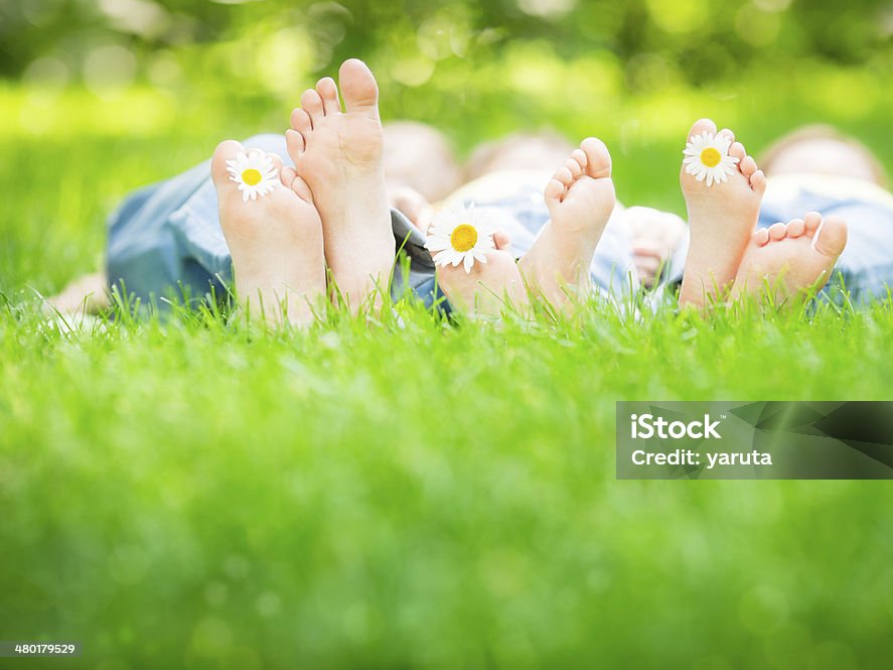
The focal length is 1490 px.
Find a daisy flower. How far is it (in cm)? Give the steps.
Pixel: (460, 237)
Opposite edges: (426, 246), (492, 229)
Size in pixels = sqrt((492 - 426)^2 + (246 - 229)^2) = 68 px
Actual size ≈ 5.3 cm
Depth = focal length * actual size / size in pixels = 1490 * 5.3 / 68 = 116.1 cm
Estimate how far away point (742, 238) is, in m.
1.18
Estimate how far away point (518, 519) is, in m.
0.88
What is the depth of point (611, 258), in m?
1.29
